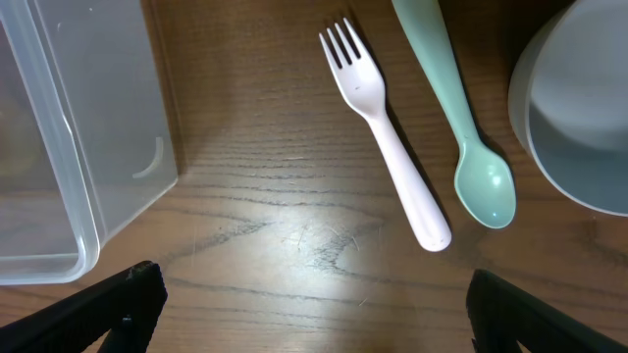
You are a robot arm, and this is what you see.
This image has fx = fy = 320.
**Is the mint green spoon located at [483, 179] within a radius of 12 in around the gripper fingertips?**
yes

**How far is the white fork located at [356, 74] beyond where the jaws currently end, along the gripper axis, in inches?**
4.9 in

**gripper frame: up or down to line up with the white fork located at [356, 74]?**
up

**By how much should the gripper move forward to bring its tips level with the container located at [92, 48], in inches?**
4.3 in

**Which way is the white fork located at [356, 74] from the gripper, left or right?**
right

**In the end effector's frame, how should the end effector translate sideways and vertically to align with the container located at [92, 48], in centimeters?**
11.8 cm left; 6.3 cm up

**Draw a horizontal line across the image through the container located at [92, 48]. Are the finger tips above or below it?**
below

